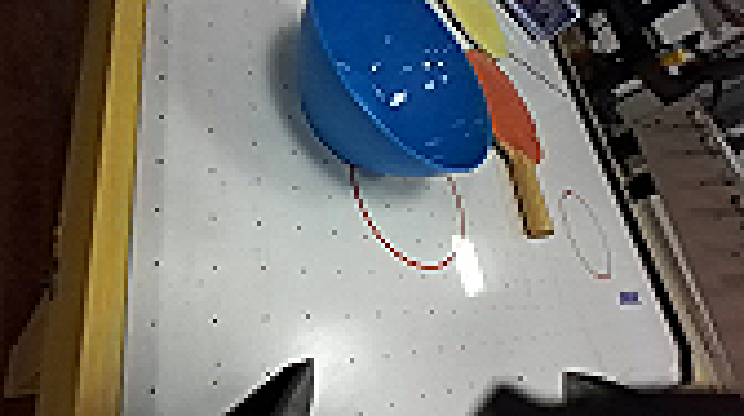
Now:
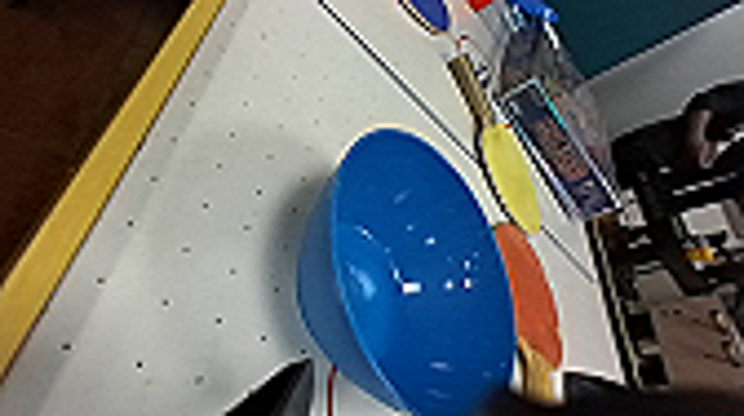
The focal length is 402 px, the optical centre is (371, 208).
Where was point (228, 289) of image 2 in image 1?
[253, 119]
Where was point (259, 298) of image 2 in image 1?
[278, 124]
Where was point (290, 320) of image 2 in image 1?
[307, 140]
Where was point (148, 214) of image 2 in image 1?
[172, 68]
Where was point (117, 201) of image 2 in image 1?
[145, 60]
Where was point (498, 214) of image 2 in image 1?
[464, 43]
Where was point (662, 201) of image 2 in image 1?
[632, 15]
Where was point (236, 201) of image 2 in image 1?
[234, 52]
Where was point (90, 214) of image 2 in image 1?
[135, 62]
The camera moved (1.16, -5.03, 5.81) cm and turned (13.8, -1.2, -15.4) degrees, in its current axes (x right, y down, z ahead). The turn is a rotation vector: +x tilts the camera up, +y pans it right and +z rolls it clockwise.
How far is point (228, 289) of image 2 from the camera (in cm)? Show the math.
Match in image 1: (253, 119)
Lens distortion: small
Corrected for the turn = (253, 119) rotated by (-13.8, 1.2, 15.4) degrees = (280, 191)
Parallax in y = 191 − 289 = -98 px
Pixels from centre = 191 − 208 = -17 px
Depth = (focal length × move down − pixels from centre × move ahead) ÷ parallax = (402 × (-5.03) − (-17) × 5.81) ÷ (-98) = (-2022.06 − (-98.77)) ÷ (-98) = -1923.29 ÷ (-98) = 19.6 cm
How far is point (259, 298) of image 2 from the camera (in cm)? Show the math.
Match in image 1: (278, 124)
Lens distortion: small
Corrected for the turn = (278, 124) rotated by (-13.8, 1.2, 15.4) degrees = (301, 201)
Parallax in y = 201 − 298 = -97 px
Pixels from centre = 201 − 208 = -7 px
Depth = (focal length × move down − pixels from centre × move ahead) ÷ parallax = (402 × (-5.03) − (-7) × 5.81) ÷ (-97) = (-2022.06 − (-40.67)) ÷ (-97) = -1981.39 ÷ (-97) = 20.4 cm
